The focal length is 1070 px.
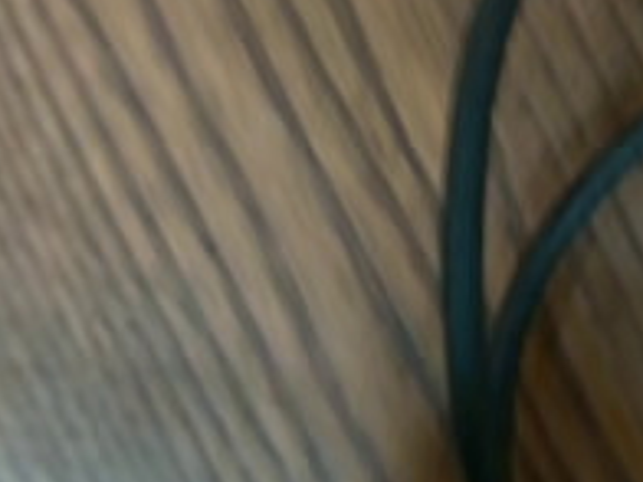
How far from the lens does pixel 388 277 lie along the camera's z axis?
128 mm

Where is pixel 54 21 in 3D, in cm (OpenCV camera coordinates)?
(-3.1, -2.6, 13.7)

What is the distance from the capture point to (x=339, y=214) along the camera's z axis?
0.424 ft

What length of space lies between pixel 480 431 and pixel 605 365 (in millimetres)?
17

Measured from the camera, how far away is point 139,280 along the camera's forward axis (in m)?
0.133

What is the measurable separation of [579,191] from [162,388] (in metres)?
0.055

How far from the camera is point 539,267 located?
0.404ft

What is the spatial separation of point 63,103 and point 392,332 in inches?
1.88

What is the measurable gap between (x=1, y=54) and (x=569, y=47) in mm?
68

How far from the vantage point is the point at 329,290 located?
129mm

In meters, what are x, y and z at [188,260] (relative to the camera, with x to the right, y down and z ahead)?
(-0.015, 0.003, 0.132)

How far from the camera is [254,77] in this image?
0.132 m

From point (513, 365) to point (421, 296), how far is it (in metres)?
0.014

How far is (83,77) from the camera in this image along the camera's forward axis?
136mm

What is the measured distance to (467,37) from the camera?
0.418ft

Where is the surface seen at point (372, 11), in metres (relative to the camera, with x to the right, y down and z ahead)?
(0.007, -0.027, 0.130)

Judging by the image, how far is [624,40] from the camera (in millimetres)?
124

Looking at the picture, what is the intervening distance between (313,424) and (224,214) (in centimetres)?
2.7
